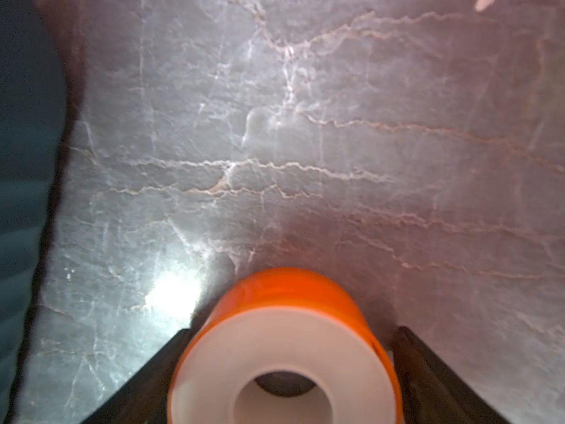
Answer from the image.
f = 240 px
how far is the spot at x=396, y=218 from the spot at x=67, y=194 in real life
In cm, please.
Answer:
12.8 centimeters
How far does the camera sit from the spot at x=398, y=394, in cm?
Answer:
7.1 centimeters
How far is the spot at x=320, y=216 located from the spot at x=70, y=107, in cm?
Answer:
10.1 centimeters
